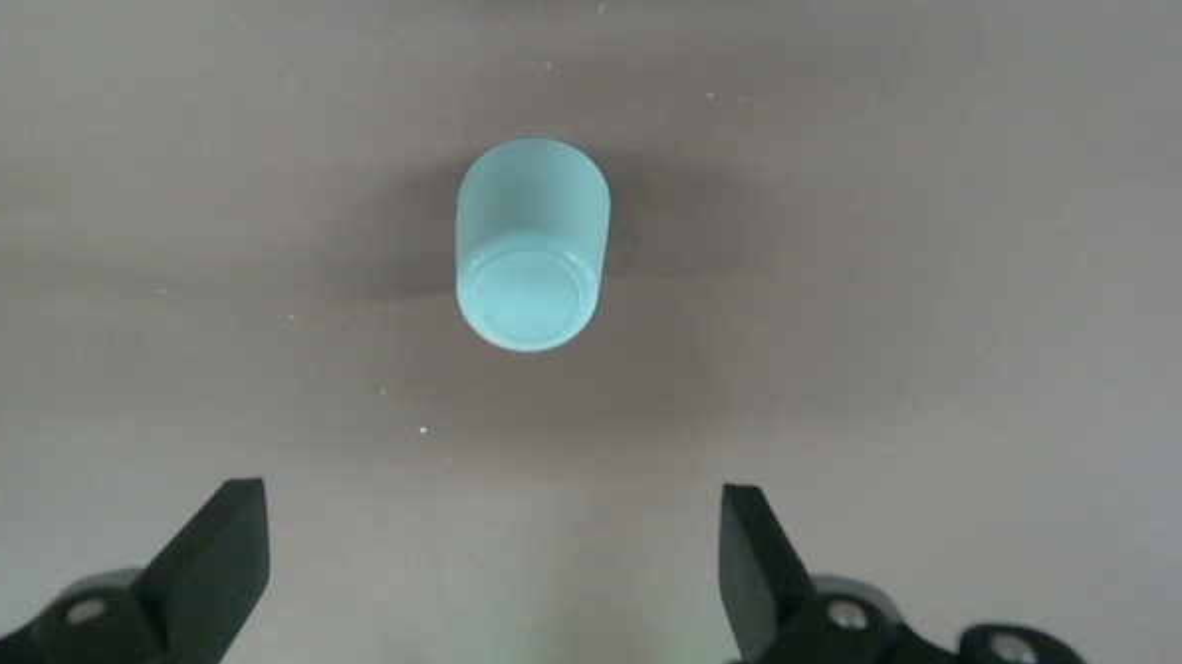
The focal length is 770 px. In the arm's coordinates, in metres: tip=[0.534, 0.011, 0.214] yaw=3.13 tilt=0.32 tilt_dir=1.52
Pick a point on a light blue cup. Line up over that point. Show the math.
Light blue cup: pixel (532, 219)
Where the gripper would land: (525, 204)
Error right in the picture ≈ 0.003 m
Error up in the picture ≈ -0.003 m
Picture right, in the arm's axes = (cos(yaw), sin(yaw)) = (cos(3.13), sin(3.13)) = (-1.000, 0.012)
Picture up, in the arm's axes = (-sin(yaw), cos(yaw)) = (-0.012, -1.000)
Move = error right × picture right + error up × picture up = 0.003 × (-1.000, 0.012) + (-0.003) × (-0.012, -1.000) = (-0.003, 0.003) m
New position = tip + move = (0.534, 0.011) + (-0.003, 0.003) = (0.531, 0.014) m
Distance to move = √((-0.003)² + 0.003²) = 0.004 m
Lined up before the move (within 0.02 m)? 0.004 < 0.02, so yes
